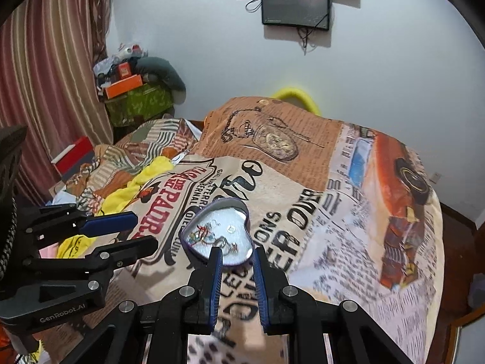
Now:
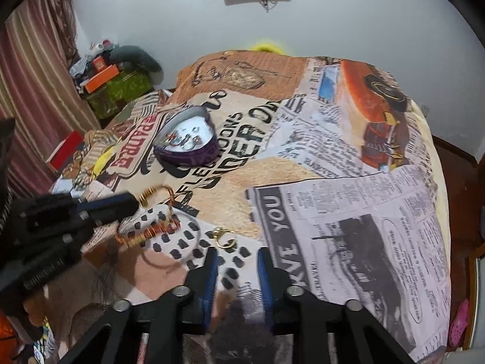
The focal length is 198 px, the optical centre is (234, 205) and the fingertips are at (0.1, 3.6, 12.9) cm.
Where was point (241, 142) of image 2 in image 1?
[275, 251]
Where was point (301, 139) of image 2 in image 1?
[334, 264]
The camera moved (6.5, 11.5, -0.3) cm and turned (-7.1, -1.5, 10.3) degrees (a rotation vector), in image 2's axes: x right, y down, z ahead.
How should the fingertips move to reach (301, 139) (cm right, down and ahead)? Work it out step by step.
In image 1: (334, 264)
Lens distortion: too large to triangulate
Depth: about 25.1 cm
Right of the camera: about 9.3 cm
Down from the camera: about -9.1 cm
Offset = (right, down, depth) - fingertips = (9.3, -9.1, 25.1) - (0.1, 3.6, 12.9) = (9.2, -12.7, 12.2) cm
Between the fingers? no
